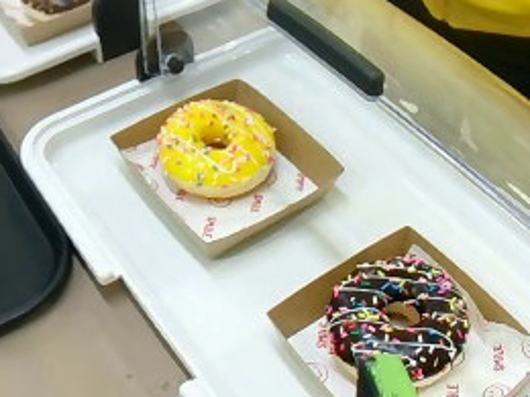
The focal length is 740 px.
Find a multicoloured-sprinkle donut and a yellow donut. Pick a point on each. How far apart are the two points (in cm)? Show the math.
Multicoloured-sprinkle donut: pixel (400, 306), depth ≈ 45.0 cm
Yellow donut: pixel (215, 143), depth ≈ 58.3 cm
Offset across the image ≈ 15.5 cm
Depth offset = 58.3 - 45.0 = 13.3 cm
Distance = √(offset across the image² + depth offset²) = √(15.5² + 13.3²) = 20.4 cm
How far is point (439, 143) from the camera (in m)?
0.362
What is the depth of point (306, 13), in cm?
43.0
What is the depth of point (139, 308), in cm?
51.3
